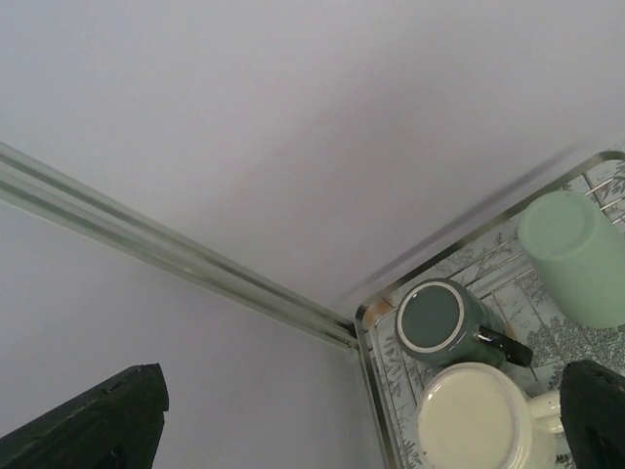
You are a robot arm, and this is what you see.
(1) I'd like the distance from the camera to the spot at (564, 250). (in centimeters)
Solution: 29.3
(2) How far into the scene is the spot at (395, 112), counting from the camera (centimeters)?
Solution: 39.7
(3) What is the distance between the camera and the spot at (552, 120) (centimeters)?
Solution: 42.5
